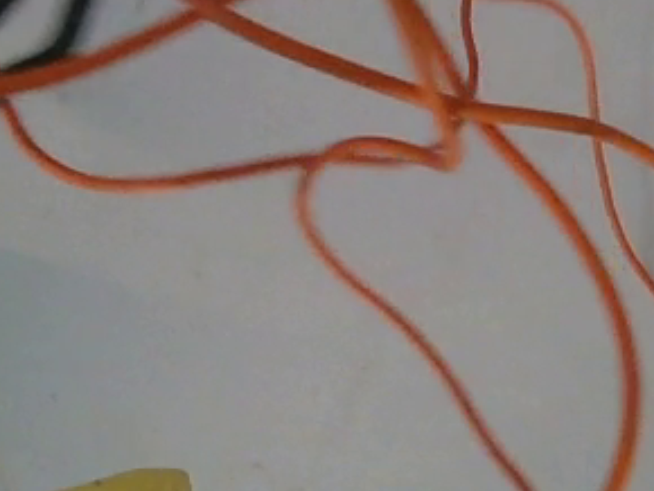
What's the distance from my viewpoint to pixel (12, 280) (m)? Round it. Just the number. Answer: 0.38
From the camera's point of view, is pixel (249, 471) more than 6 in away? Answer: yes
